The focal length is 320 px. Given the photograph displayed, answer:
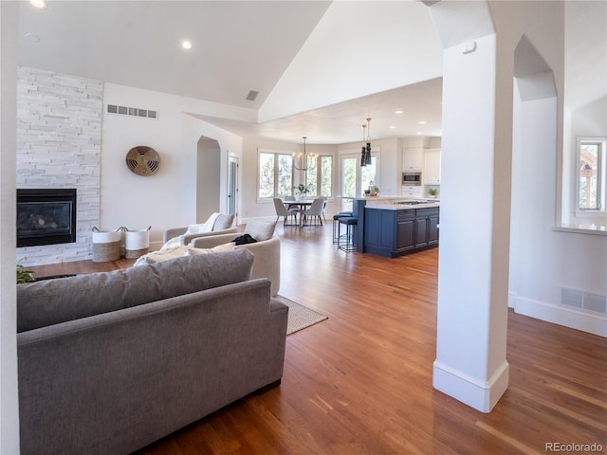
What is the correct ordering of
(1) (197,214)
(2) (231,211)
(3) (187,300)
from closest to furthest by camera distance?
(3) (187,300)
(1) (197,214)
(2) (231,211)

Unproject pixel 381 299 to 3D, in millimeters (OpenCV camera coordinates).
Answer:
(880, 805, 3547)

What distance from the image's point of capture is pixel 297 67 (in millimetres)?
6062

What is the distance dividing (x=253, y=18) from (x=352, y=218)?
373cm

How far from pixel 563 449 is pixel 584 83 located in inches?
271

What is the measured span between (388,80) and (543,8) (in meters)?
2.37

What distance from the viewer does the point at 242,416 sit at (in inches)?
67.3

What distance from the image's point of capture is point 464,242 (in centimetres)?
183

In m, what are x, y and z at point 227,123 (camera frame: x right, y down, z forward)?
(-1.76, -2.40, 7.29)

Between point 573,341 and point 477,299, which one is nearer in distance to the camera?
point 477,299

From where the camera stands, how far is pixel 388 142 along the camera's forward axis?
10.0m

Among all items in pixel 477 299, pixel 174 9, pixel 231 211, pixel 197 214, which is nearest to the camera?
pixel 477 299

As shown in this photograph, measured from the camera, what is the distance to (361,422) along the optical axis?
167 cm

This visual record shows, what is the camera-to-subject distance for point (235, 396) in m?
1.75

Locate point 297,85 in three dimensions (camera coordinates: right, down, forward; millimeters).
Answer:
(-120, -2771, 6164)

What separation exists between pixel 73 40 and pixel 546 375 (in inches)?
257

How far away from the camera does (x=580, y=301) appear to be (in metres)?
2.83

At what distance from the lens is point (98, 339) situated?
1240 mm

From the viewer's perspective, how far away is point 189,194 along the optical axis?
6520 millimetres

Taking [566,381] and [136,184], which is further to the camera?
[136,184]

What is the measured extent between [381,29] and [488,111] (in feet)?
12.2

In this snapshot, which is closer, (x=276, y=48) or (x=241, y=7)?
(x=241, y=7)

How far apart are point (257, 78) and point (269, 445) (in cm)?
617
